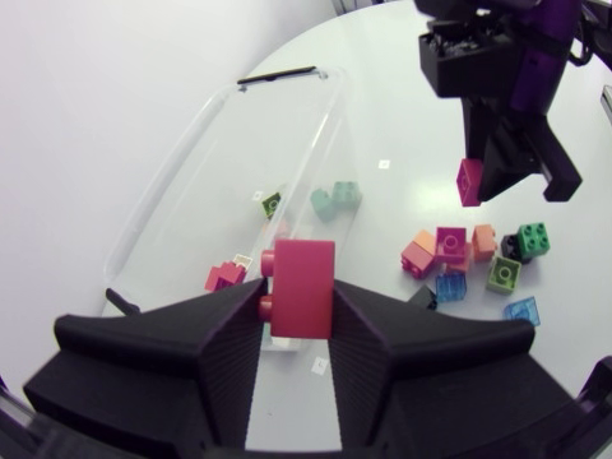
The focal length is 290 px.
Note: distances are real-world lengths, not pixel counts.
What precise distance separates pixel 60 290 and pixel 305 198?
1.730ft

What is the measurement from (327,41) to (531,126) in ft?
2.34

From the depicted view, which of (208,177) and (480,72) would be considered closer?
(480,72)

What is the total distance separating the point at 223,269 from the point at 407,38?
0.64 m

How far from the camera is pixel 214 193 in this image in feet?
1.13

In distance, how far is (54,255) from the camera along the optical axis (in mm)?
385

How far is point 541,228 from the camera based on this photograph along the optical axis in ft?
0.76

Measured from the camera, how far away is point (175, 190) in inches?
11.81

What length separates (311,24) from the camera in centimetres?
99.2

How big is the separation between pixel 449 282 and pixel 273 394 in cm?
22.8

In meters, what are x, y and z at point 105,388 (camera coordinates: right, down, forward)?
(-0.035, 0.029, 0.036)

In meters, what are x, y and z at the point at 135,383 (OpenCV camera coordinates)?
(-0.029, 0.028, 0.039)

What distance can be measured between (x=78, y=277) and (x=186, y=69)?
530mm

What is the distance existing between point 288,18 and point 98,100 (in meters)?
0.78

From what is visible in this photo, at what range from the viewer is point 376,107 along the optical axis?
18.23 inches

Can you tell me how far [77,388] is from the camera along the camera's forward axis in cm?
3.4

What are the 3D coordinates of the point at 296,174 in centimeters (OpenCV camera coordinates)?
(-0.7, -3.9, 19.9)

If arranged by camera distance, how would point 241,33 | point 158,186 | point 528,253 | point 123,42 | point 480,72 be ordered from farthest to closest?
point 241,33 > point 123,42 > point 158,186 > point 528,253 > point 480,72

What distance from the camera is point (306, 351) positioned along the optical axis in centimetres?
31.0

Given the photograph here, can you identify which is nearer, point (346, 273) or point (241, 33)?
point (346, 273)

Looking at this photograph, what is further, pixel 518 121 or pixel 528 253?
pixel 528 253

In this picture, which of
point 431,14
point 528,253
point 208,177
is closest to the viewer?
point 431,14

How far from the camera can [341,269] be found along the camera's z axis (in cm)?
34.6
